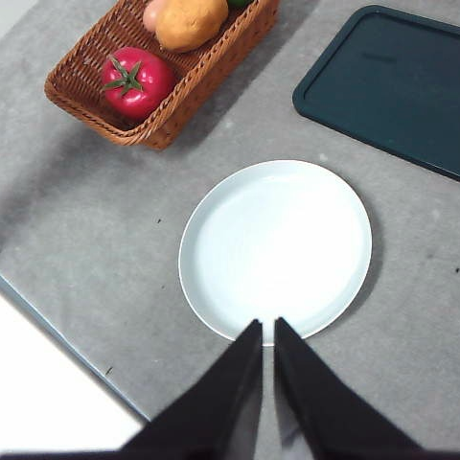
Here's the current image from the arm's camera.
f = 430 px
What's the lateral misalignment of the white plate at (276, 243) relative to the jaws?
Answer: right 1 cm
Does the end effector have to travel left to line up with the tomato at (138, 79)? Reply YES or NO.
Answer: YES
What distance along the pointing axis separates the jaws from the white plate at (276, 243)?
Answer: ~28 cm
